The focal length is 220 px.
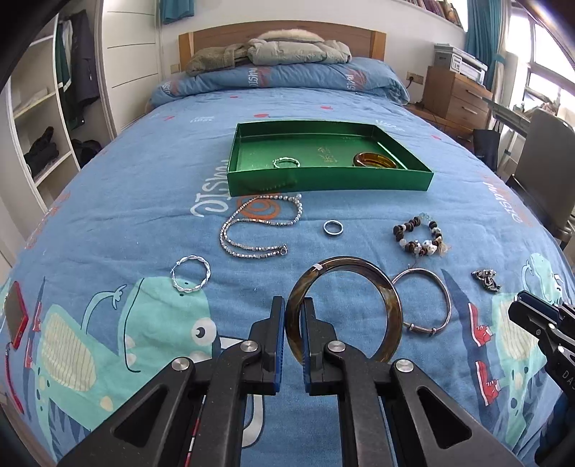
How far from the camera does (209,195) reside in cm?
27.0

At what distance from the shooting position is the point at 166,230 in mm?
230

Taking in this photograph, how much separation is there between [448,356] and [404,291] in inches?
3.08

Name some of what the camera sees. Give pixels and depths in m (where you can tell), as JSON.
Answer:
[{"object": "thin silver bangle", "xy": [428, 300]}, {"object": "beaded bracelet", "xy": [421, 235]}, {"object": "blue patterned blanket", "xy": [144, 201], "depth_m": 0.269}, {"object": "brown marbled bangle", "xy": [392, 305]}, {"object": "red phone", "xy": [16, 316]}, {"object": "headboard", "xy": [263, 30]}]

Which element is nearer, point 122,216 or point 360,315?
point 360,315

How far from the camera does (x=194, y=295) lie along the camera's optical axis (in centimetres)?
18.1

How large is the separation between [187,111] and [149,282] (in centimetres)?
76.0

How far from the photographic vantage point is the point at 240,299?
0.182m

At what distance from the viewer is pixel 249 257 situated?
208 millimetres

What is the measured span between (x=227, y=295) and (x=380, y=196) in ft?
0.744

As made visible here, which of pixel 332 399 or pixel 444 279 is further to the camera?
pixel 444 279

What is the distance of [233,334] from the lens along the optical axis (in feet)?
0.530

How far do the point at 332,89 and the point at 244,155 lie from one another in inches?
40.85

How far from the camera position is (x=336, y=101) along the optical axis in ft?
2.451

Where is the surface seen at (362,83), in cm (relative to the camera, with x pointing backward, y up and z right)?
(-98.2, 93.5, 40.7)

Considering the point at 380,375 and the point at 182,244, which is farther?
the point at 182,244

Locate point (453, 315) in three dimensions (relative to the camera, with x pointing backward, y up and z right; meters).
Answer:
(-0.164, -0.068, 0.155)

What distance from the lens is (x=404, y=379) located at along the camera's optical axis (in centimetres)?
5.4
